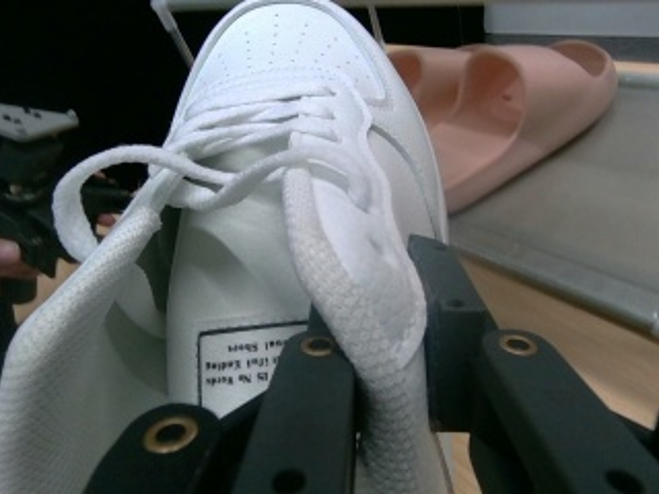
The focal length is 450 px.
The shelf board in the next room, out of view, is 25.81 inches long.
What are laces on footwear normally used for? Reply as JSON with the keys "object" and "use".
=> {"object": "laces", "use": "tightening footwear so it stays on the foot"}
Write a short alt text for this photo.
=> A close-up of a white lace-up sneaker between black gripper fingers, with pink slides on a rack behind it.
Find which of the spot at 209,202 and the slippers at pixel 505,97 lies farther from the camera.
=> The slippers at pixel 505,97.
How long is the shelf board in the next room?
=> The shelf board in the next room is 25.81 inches long.
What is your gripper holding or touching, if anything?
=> The side of a white sneaker
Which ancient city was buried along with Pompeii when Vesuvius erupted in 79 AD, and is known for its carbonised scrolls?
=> Herculaneum
